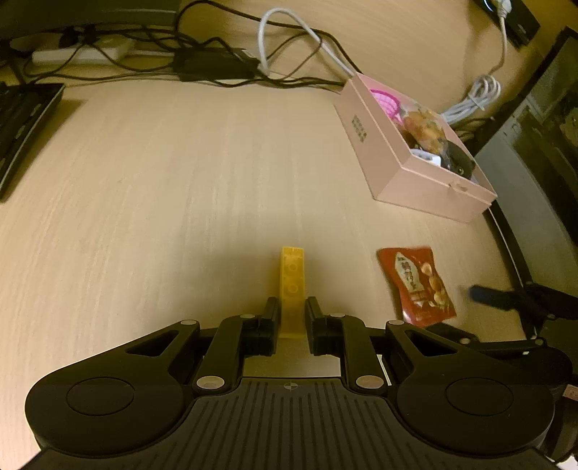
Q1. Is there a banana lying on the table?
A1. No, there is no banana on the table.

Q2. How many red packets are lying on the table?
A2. One

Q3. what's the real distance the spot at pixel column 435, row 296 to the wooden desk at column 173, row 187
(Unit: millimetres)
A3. Roughly 240 mm

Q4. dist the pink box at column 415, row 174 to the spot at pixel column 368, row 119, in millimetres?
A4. Roughly 96 mm

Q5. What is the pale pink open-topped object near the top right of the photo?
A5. A box

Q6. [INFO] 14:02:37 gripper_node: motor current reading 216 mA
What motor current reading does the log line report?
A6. 216 mA

